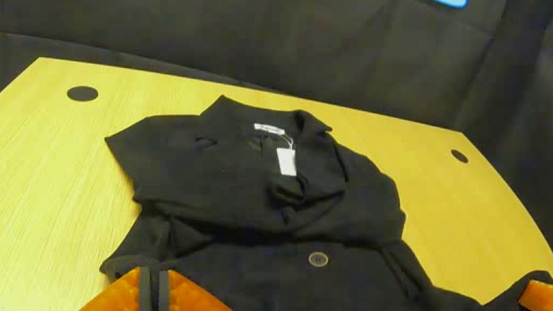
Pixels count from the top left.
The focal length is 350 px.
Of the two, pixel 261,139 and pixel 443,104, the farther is pixel 443,104.
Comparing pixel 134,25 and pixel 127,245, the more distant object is pixel 134,25.
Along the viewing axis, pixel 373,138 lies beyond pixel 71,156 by 12.4 inches.
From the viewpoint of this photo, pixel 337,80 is 33.5 inches away.
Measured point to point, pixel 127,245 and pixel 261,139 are 10.8 inches apart.
